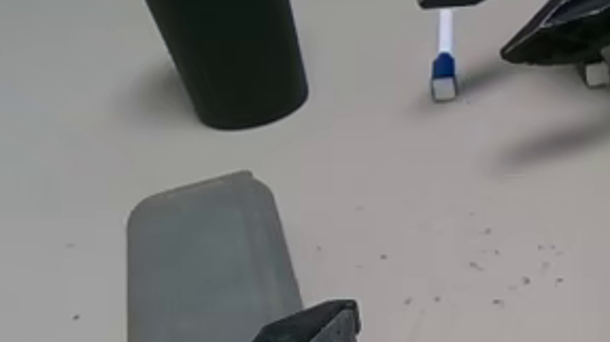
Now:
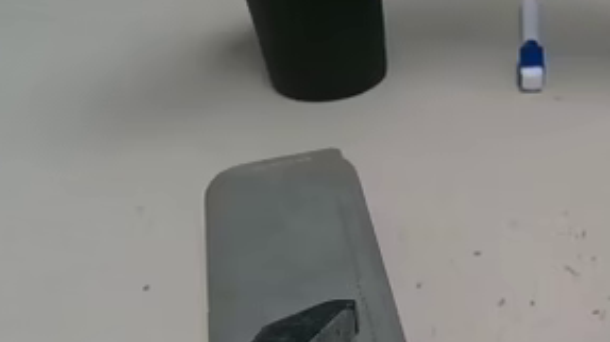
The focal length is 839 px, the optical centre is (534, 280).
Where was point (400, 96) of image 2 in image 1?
[319, 116]
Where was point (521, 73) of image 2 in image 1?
[434, 85]
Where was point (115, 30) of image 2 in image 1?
[49, 78]
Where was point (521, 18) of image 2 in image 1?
[438, 32]
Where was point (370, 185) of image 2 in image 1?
[290, 204]
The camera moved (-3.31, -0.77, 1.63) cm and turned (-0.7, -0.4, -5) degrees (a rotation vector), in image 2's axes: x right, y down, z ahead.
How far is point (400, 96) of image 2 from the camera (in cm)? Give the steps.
Match in image 1: (319, 116)
Lens distortion: small
With the camera's turn undone = (319, 116) rotated by (0.7, 0.4, 5) degrees = (340, 88)
Parallax in x = 340 - 400 = -60 px
Pixels from centre = 340 - 534 = -194 px
Depth = (focal length · move right - pixels from centre · move ahead) / parallax = (839 · (-3.31) - (-194) · 1.63) / (-60) = (-2777.09 - (-316.22)) / (-60) = -2460.87 / (-60) = 41.0 cm
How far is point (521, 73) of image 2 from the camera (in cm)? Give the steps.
Match in image 1: (434, 85)
Lens distortion: small
With the camera's turn undone = (434, 85) rotated by (0.7, 0.4, 5) degrees = (457, 67)
Parallax in x = 457 - 521 = -64 px
Pixels from centre = 457 - 534 = -77 px
Depth = (focal length · move right - pixels from centre · move ahead) / parallax = (839 · (-3.31) - (-77) · 1.63) / (-64) = (-2777.09 - (-125.51)) / (-64) = -2651.58 / (-64) = 41.4 cm
